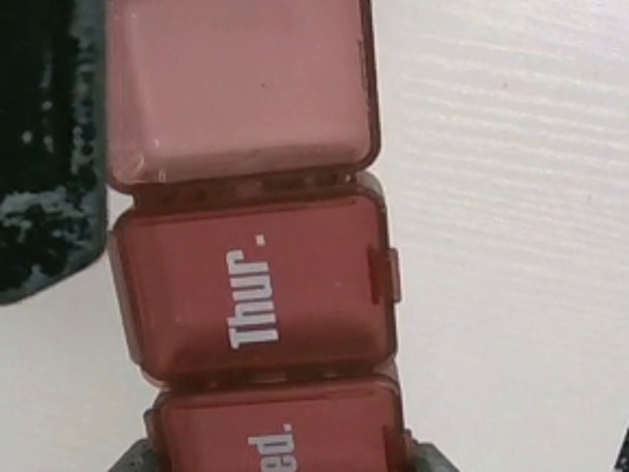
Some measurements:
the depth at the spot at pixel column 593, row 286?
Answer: Estimated at 31 cm.
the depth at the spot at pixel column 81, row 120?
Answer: Estimated at 7 cm.
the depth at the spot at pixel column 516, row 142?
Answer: Estimated at 30 cm.
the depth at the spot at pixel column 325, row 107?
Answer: Estimated at 12 cm.
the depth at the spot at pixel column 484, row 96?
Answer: Estimated at 30 cm.
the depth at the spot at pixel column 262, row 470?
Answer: Estimated at 13 cm.
